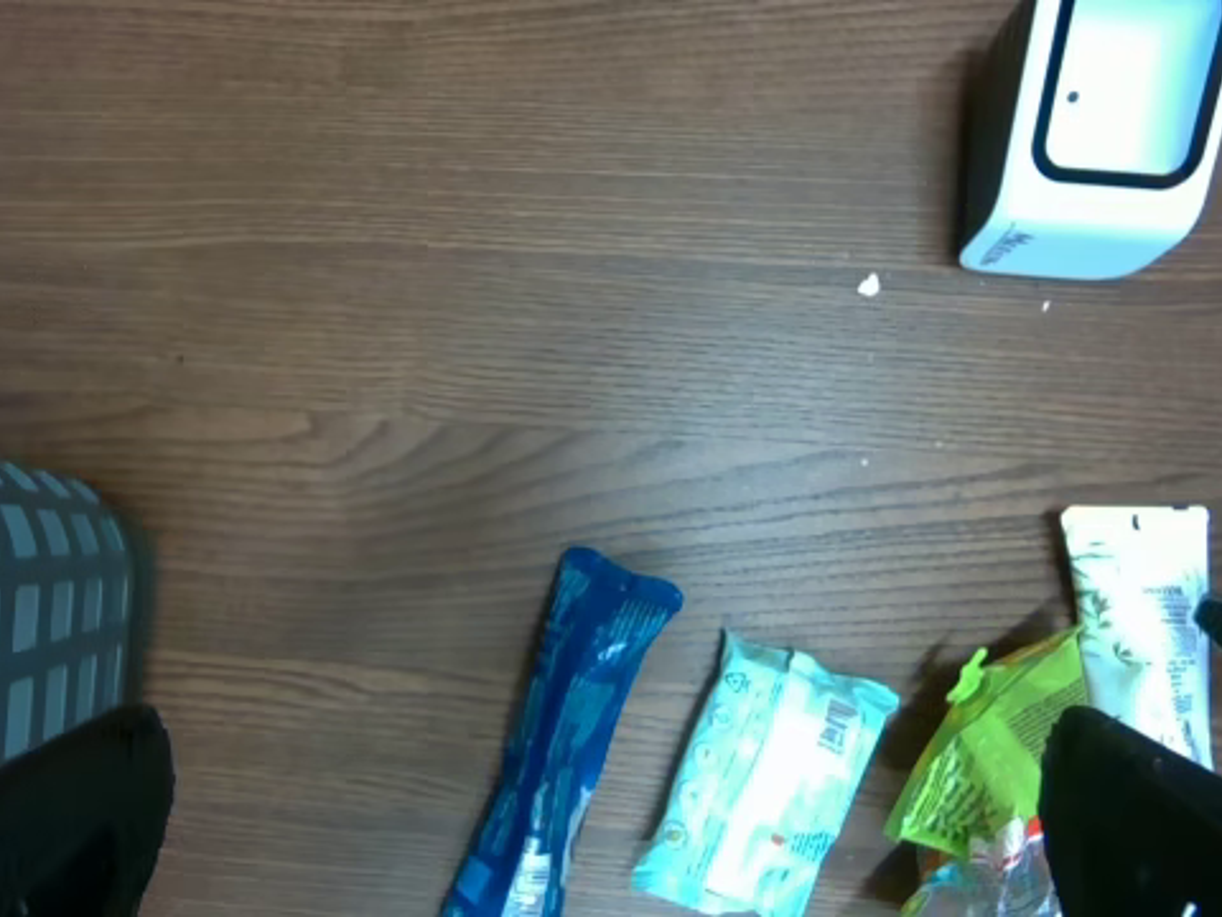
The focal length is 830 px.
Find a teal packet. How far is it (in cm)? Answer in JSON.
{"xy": [790, 722], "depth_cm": 37.5}
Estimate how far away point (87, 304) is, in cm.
42.5
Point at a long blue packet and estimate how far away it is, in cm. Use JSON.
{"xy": [617, 607], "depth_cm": 37.7}
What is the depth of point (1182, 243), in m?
0.417
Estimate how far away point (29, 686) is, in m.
0.295
